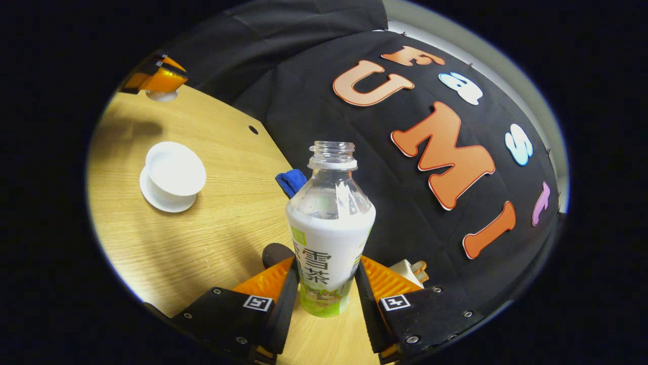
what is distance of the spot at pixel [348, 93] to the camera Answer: 50 cm
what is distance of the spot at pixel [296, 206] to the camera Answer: 8 cm
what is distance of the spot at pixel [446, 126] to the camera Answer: 38 cm
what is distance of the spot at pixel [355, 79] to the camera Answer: 49 cm
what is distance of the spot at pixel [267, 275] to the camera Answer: 9 cm
